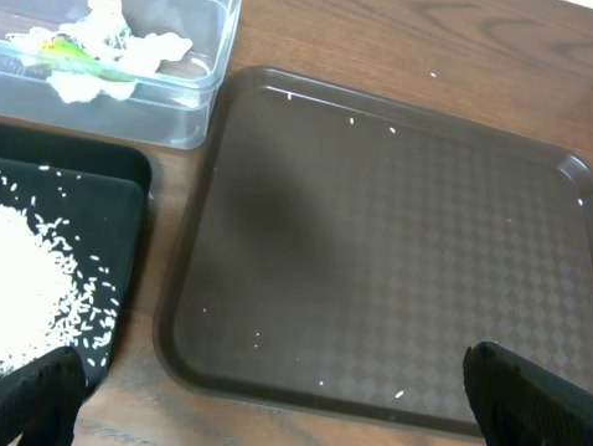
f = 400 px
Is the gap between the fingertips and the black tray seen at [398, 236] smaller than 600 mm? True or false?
True
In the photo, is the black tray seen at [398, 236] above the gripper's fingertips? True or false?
True
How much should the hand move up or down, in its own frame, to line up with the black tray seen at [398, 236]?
101 mm down
